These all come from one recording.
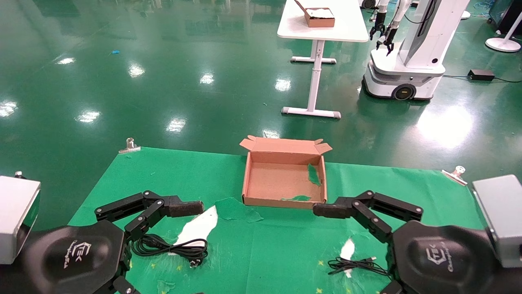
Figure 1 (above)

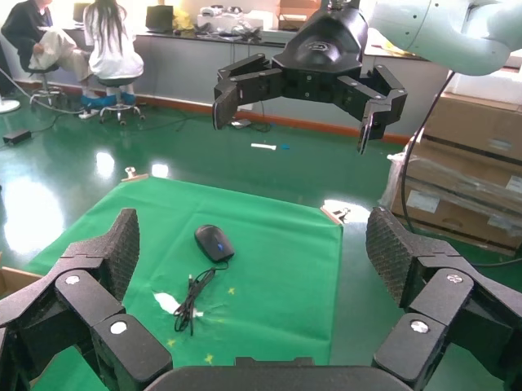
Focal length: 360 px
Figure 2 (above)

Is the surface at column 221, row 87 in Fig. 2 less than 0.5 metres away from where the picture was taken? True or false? true
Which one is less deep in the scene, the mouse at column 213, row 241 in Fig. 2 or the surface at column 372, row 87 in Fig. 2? the surface at column 372, row 87 in Fig. 2
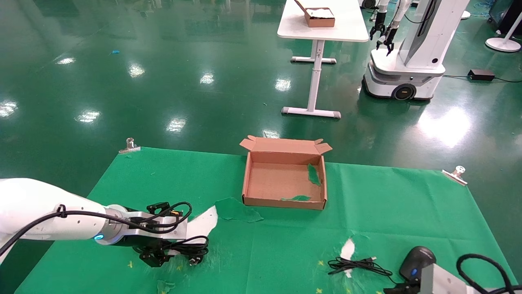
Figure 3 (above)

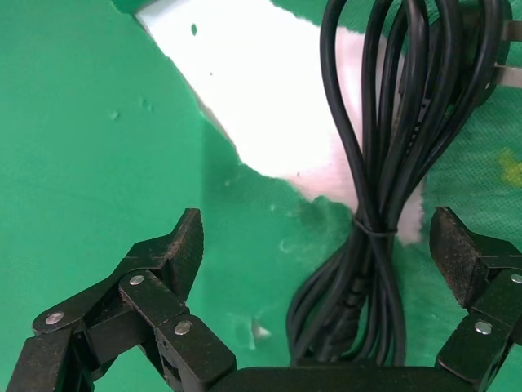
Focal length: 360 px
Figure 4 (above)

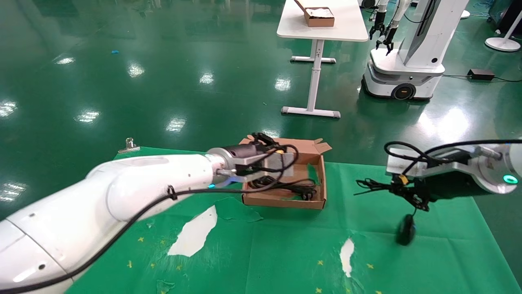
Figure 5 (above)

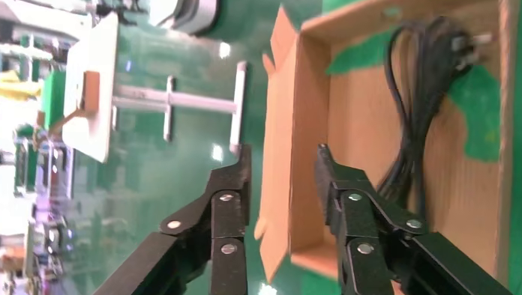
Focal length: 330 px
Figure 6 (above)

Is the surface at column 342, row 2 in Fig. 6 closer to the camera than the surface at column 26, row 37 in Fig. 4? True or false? false
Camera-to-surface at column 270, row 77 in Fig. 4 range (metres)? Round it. 0.2 metres
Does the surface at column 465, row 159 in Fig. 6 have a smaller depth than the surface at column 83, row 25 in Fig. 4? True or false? false
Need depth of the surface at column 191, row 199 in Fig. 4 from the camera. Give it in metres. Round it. 0.2 metres
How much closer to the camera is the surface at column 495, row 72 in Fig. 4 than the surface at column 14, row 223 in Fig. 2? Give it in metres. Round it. 2.0 metres
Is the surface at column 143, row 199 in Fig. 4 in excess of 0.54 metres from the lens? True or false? false
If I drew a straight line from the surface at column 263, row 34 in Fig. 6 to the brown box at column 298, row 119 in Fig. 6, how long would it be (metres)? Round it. 1.6 metres
